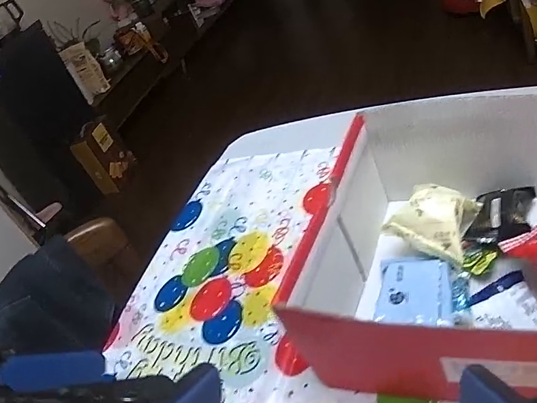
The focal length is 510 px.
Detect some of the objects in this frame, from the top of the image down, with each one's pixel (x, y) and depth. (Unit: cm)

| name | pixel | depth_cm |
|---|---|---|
| black snack packet | [502, 215] | 38.9 |
| cream snack packet | [434, 221] | 39.8 |
| wooden chair | [101, 243] | 64.8 |

